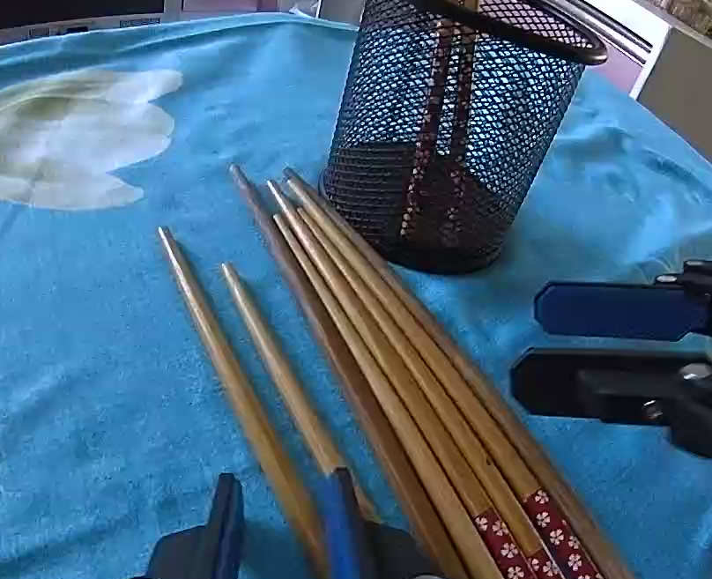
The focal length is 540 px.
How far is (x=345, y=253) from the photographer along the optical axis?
0.195 meters

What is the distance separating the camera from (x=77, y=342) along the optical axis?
145 mm

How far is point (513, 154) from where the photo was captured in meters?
0.176

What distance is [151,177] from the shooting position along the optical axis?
0.207m

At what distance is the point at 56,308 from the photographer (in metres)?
0.151

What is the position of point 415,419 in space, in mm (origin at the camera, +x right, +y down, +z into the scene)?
(17, 36, 152)

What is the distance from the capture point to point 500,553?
12.8 centimetres

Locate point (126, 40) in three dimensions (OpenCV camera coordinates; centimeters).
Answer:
(-13.4, -15.8, 28.7)

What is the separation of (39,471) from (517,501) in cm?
13.0

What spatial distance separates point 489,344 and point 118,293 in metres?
0.126

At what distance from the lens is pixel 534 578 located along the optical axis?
0.124 metres

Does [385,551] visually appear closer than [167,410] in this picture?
Yes

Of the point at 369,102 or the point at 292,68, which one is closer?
the point at 369,102

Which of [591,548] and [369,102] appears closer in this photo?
[591,548]

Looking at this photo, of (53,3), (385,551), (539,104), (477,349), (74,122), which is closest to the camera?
(385,551)

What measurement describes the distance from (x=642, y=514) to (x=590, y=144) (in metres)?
0.265

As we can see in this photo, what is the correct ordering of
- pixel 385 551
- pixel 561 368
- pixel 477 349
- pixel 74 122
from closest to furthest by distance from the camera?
pixel 385 551, pixel 561 368, pixel 477 349, pixel 74 122

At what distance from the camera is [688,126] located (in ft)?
2.296

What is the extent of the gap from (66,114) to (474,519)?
244 mm

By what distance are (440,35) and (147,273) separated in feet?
0.393

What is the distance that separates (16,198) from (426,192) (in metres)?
0.155

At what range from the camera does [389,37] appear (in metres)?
0.160

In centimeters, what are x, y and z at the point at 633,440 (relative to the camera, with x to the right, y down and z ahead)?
(10.2, 5.1, 17.3)
